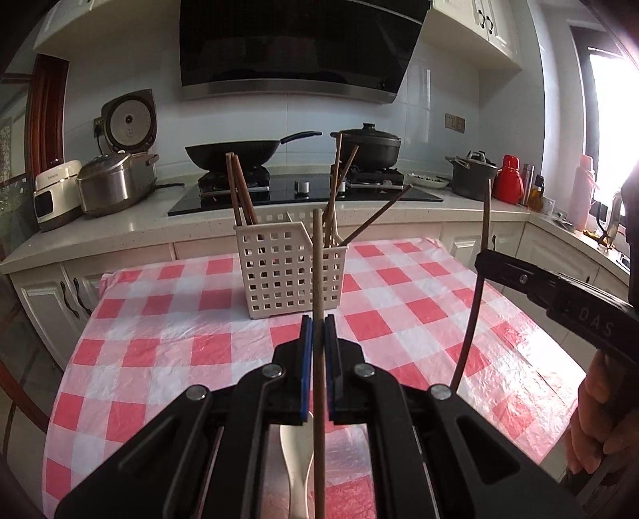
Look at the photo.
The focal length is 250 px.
I'd like to know the distance between the red flask at (507, 180) and the white perforated caddy at (280, 276). Answer in cm. A rough figure will do. Return JSON.
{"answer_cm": 117}

How far back from the lens is the wok at (259, 153), in cm? A rough figure will do. Return JSON.
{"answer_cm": 64}

Which is nearer in depth, the red-and-white checked plastic cloth at (168, 319) or the white spoon at (298, 459)? Return JSON.
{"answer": "white spoon"}

